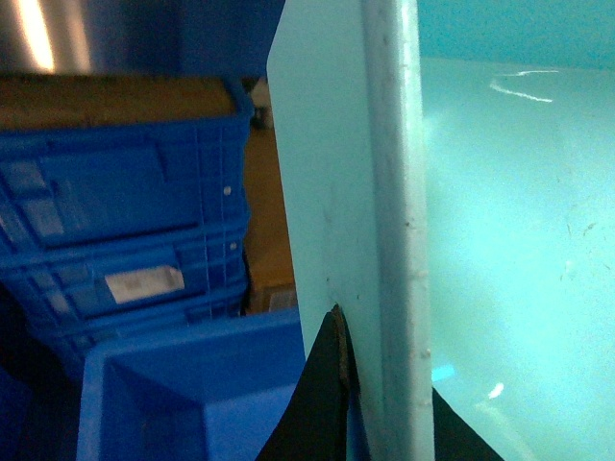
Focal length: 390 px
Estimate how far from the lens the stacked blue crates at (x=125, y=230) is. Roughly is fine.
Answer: 0.47 meters
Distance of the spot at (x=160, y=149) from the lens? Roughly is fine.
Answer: 0.41 meters
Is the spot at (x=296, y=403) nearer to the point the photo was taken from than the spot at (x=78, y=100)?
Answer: yep
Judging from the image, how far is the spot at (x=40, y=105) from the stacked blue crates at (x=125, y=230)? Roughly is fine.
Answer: 0.16 meters
